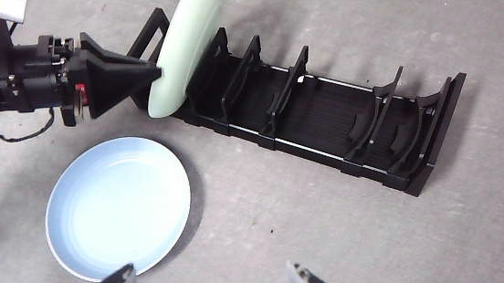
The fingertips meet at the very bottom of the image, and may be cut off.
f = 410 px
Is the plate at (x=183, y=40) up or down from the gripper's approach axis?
Up.

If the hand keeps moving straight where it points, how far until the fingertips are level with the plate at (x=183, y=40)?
About 33.6 cm.

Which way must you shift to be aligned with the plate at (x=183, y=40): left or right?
Left.

